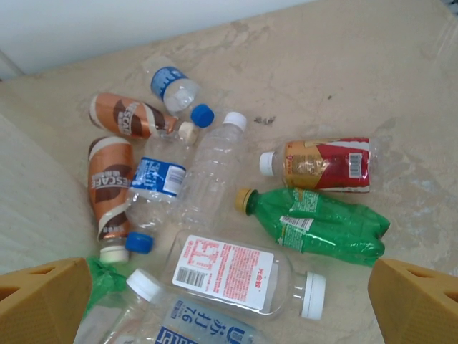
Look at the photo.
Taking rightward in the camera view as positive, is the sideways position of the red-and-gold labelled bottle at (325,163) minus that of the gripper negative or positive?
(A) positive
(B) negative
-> A
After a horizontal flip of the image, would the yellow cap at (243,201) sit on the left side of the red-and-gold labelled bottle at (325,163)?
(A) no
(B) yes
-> A
